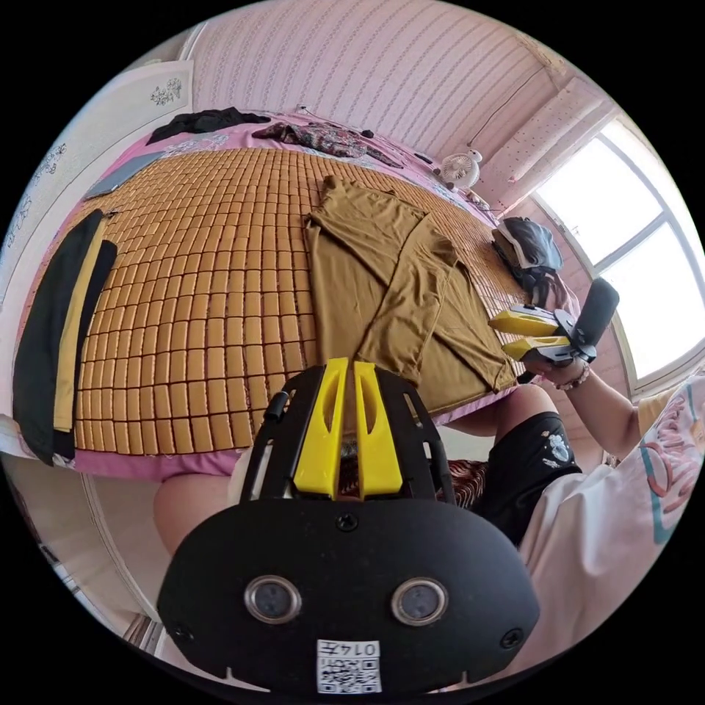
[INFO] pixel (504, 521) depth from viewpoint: 21.4 cm
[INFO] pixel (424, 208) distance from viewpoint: 56.4 cm
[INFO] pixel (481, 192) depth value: 128.5 cm
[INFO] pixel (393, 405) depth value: 9.0 cm
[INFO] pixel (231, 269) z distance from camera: 24.3 cm
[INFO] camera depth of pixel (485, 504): 26.8 cm
